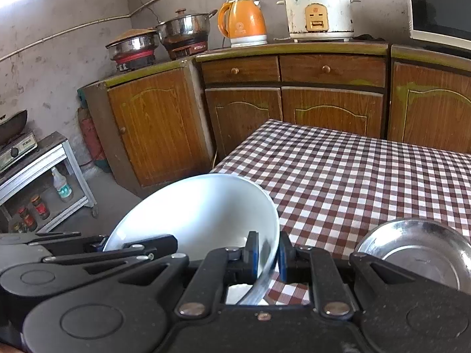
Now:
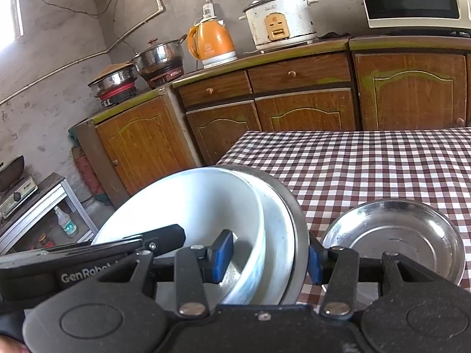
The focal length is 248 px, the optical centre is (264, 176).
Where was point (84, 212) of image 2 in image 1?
[81, 177]
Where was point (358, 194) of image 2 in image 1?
[388, 207]
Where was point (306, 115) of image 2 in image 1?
[332, 114]
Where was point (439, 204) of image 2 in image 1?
[463, 231]
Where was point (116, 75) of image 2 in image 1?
[137, 40]
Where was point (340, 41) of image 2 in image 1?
[378, 45]
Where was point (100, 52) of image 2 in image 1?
[122, 16]
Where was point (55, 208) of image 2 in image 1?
[52, 169]
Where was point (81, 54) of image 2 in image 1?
[102, 15]
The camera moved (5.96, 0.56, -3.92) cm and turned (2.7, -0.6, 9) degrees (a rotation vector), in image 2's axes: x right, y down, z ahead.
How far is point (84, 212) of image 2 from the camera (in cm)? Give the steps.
Same point in image 1: (81, 177)
Lens distortion: too large to triangulate
Depth: about 111.5 cm
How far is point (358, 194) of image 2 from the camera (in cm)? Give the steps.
Same point in image 1: (388, 207)
Lens distortion: too large to triangulate
Depth: about 44.7 cm
